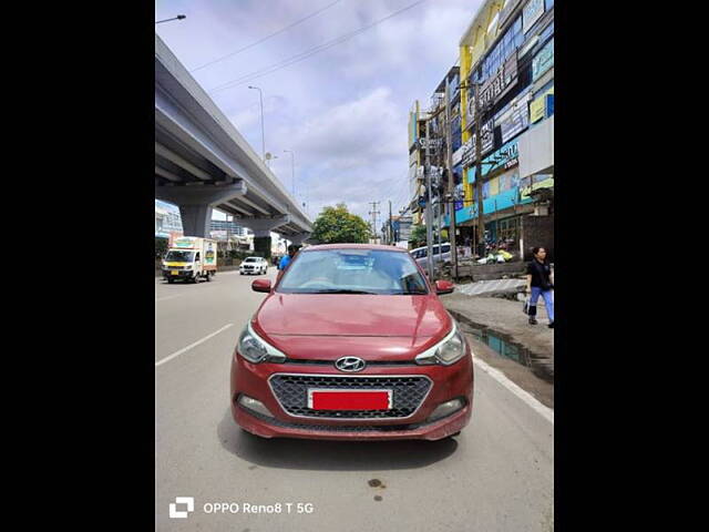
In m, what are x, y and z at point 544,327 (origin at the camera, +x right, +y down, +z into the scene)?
(3.43, 1.11, 7.14)

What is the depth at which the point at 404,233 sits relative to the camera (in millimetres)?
72312

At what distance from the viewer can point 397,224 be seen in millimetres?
77188

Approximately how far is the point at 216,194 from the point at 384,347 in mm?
31640

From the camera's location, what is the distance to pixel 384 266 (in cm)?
348

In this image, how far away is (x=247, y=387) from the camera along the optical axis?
2182mm

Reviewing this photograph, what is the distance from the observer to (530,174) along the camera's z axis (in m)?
16.6

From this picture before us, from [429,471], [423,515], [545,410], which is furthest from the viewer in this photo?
[545,410]

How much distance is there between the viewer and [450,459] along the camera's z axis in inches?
87.8

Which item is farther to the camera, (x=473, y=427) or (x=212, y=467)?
(x=473, y=427)

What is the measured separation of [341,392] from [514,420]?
5.16 ft

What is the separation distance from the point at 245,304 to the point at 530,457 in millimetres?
9547

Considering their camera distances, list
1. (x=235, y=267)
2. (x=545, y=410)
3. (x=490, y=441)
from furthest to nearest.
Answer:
(x=235, y=267)
(x=545, y=410)
(x=490, y=441)

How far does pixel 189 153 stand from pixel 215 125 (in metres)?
3.95

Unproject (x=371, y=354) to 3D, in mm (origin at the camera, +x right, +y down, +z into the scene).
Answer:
(90, 463, 2082)

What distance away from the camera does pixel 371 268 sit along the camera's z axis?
3447 mm

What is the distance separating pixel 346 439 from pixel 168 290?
15944 mm

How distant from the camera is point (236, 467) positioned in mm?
2152

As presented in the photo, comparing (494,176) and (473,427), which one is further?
(494,176)

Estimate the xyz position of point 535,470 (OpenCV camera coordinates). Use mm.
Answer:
(988, 1115, 2160)

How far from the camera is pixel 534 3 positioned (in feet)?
75.3

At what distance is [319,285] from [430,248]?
46.6 feet

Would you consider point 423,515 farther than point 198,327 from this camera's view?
No
